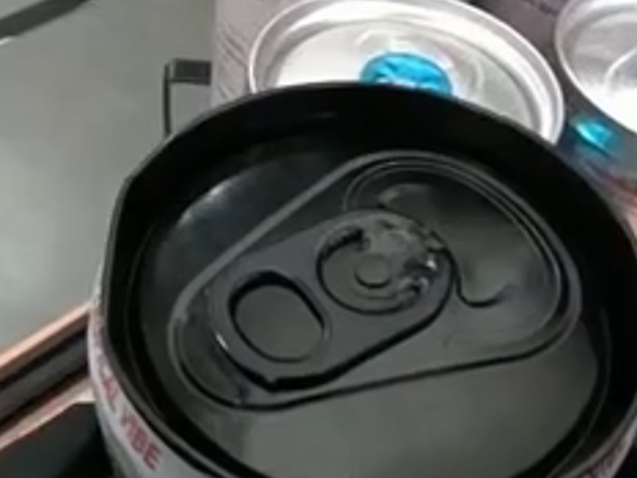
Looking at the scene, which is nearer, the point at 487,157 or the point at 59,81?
the point at 487,157

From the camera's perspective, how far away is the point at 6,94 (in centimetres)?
174.7

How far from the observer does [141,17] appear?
1965mm

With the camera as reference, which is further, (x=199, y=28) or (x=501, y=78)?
(x=199, y=28)

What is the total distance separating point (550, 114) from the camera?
149mm

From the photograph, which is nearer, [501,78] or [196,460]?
[196,460]

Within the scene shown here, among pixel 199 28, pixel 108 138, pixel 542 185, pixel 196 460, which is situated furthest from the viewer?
pixel 199 28

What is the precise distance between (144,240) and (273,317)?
0.017 meters

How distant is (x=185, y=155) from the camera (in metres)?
0.097

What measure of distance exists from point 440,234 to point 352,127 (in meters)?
0.017

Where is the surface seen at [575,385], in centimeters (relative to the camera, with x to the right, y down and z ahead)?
(2.5, 1.4, 8.8)

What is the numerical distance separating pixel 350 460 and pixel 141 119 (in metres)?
1.730

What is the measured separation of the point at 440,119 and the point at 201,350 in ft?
0.125

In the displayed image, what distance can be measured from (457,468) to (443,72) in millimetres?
85

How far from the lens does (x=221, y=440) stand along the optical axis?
8.1 cm

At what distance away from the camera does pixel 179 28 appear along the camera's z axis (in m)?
1.955

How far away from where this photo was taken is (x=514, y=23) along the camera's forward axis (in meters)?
0.200

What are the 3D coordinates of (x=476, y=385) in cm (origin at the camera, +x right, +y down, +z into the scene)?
(1.5, 1.4, 8.6)

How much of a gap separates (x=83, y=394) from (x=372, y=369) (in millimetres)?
353

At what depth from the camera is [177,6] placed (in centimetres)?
200.6

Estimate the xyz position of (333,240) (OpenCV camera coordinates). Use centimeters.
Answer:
(0.1, 0.0, 9.4)

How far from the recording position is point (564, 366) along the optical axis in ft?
0.292

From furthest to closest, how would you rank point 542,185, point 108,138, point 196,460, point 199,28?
point 199,28, point 108,138, point 542,185, point 196,460
